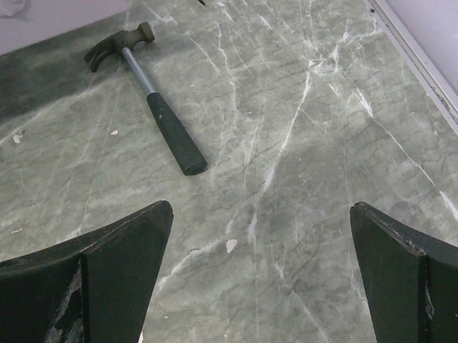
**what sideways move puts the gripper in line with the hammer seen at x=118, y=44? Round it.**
left by 13 cm

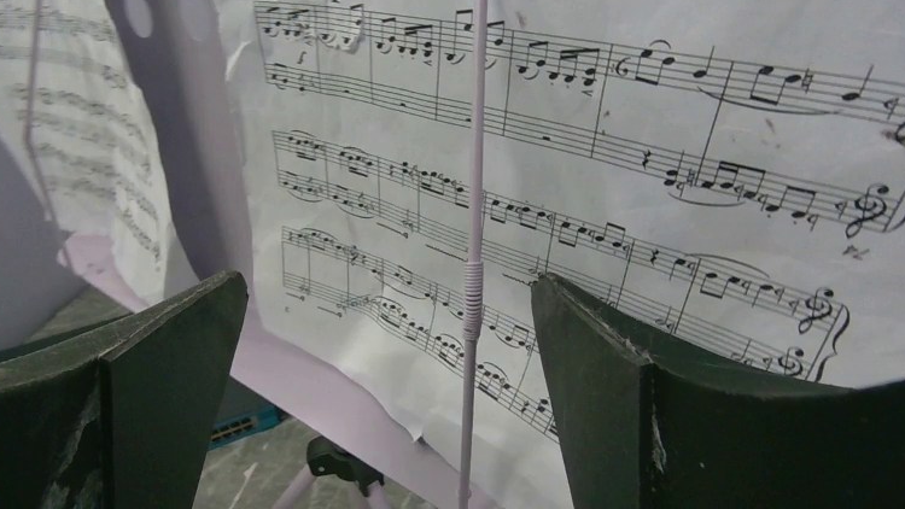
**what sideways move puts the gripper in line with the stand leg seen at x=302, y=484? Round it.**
left by 8 cm

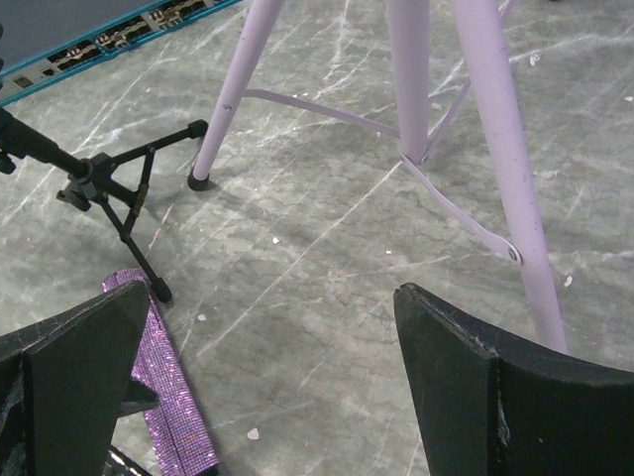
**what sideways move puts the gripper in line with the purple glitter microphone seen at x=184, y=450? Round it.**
left by 7 cm

